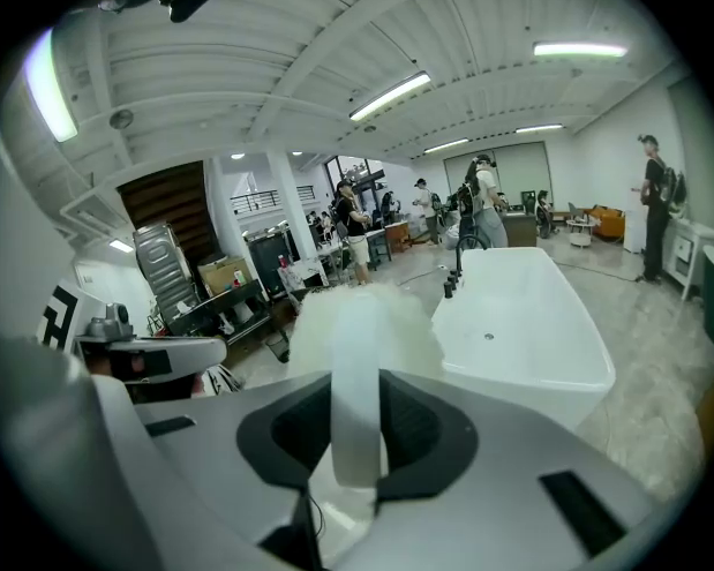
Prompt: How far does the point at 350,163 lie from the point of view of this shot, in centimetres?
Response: ~670.6 centimetres

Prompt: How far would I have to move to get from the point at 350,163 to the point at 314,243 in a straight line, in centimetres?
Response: ~612.2 centimetres

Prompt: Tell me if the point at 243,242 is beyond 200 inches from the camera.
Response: no

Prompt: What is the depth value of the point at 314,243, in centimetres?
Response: ~275.5 centimetres

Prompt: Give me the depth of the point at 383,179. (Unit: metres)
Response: ~6.462 metres

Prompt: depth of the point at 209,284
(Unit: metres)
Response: ~1.660 metres

